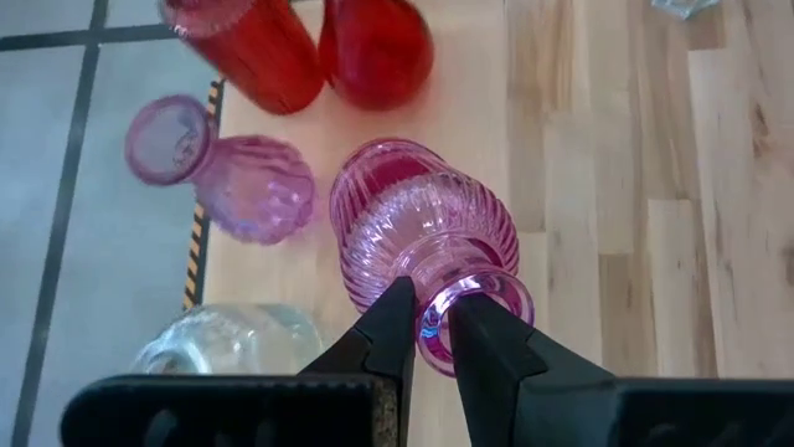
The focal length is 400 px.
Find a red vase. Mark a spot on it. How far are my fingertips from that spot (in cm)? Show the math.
Where the fingertips would meet: pixel (436, 297), depth ≈ 11.0 cm
Red vase: pixel (376, 41), depth ≈ 20.6 cm
Forward = object depth - fingertip depth = 20.6 - 11.0 = 9.6 cm
Right of the fingertips ≈ -2.2 cm
Down from the fingertips ≈ -11.5 cm
Total distance = √(forward² + right² + down²) = √(9.6² + (-2.2)² + (-11.5)²) = 15.1 cm
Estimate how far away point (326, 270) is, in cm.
25.0
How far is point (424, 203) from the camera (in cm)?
12.3
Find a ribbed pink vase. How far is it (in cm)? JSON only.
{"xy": [423, 224], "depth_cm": 12.1}
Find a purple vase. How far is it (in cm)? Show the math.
Pixel: (246, 171)
Opposite edges: (131, 128), (311, 214)
Apparent span = √((311 - 131)² + (214 - 128)²) = 199 px
True span ≈ 10.3 cm
Depth = focal length · true span / apparent span = 400 · 10.3 / 199 = 20.7 cm
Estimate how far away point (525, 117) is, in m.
0.394
